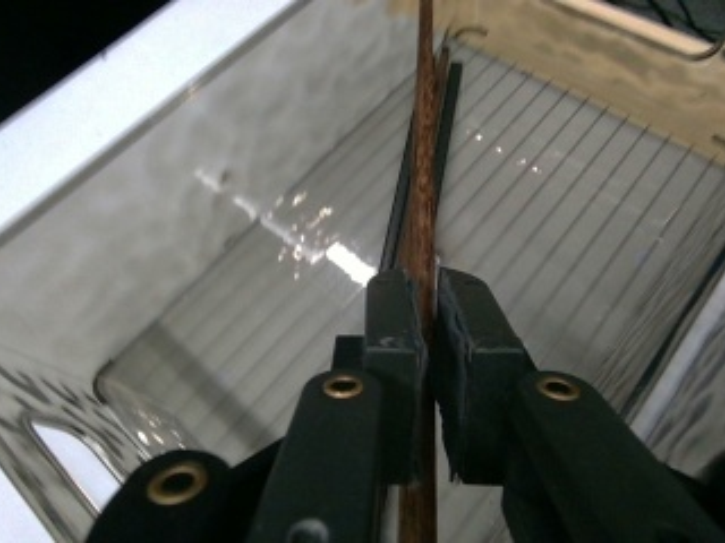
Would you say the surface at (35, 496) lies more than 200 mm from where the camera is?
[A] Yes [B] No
B
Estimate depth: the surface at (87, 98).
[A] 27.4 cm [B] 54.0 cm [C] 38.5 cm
A
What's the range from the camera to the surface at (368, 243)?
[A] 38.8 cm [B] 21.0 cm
B
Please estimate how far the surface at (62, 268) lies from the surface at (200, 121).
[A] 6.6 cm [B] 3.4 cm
A
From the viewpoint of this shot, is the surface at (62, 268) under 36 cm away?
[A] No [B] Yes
B
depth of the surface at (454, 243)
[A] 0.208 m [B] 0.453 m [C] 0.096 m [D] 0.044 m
A
